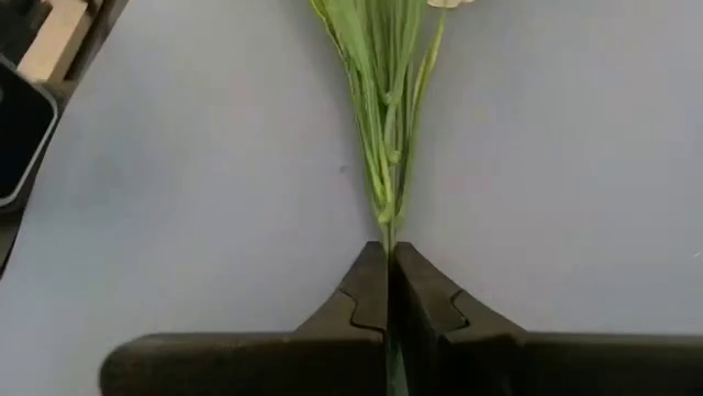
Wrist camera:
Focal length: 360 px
**Question:** Please tell me the depth of the spot at x=599, y=127 as seen from the camera.
**Answer:** Around 8.8 cm.

**Question:** Which one is closer to the lens, the spot at x=543, y=342 or the spot at x=603, y=141, in this image?
**Answer:** The spot at x=543, y=342.

**Question:** Could you work out the distance between the spot at x=676, y=127 and the spot at x=543, y=342?
**Answer:** Around 8.8 cm.

**Question:** From where this photo was taken, how far away is the spot at x=660, y=286?
**Answer:** Around 7.9 cm.

**Question:** How far off is the spot at x=578, y=76 from whoever took this picture?
**Answer:** Around 9.3 cm.

